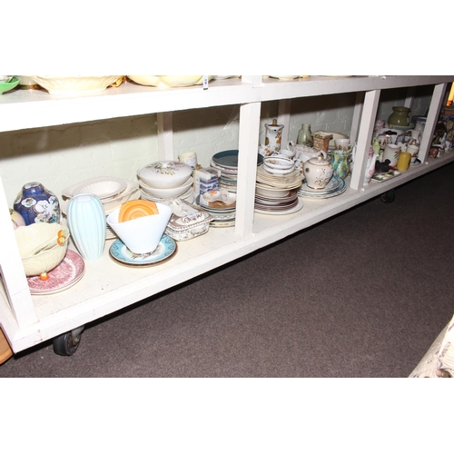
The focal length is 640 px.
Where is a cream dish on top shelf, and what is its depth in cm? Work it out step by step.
Pixel: (74, 83)
Edge pixels: (28, 76), (123, 76)
Size in the image = 123 - 28 = 95 px
Actual size ~ 26.4 cm
Depth = focal length * actual size / size in the image = 640 * 26.4 / 95 = 177.9 cm
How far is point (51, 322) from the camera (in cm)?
190.7
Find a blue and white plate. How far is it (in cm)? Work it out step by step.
Pixel: (144, 258)
Edge pixels: (111, 256), (176, 249)
Size in the image = sqrt((176 - 111)**2 + (256 - 249)**2) = 65 px
Actual size ~ 22.8 cm
Depth = focal length * actual size / size in the image = 640 * 22.8 / 65 = 224.5 cm
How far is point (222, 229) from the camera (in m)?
2.430
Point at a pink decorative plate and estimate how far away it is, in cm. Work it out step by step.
Pixel: (59, 276)
Edge pixels: (30, 292), (83, 261)
Size in the image = sqrt((83 - 30)**2 + (292 - 261)**2) = 61 px
Actual size ~ 20.1 cm
Depth = focal length * actual size / size in the image = 640 * 20.1 / 61 = 210.9 cm
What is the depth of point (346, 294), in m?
2.508
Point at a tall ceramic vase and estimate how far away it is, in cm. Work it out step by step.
Pixel: (87, 225)
Edge pixels: (83, 194), (93, 260)
Size in the image = sqrt((93 - 83)**2 + (260 - 194)**2) = 67 px
Actual size ~ 21.7 cm
Depth = focal length * actual size / size in the image = 640 * 21.7 / 67 = 207.3 cm
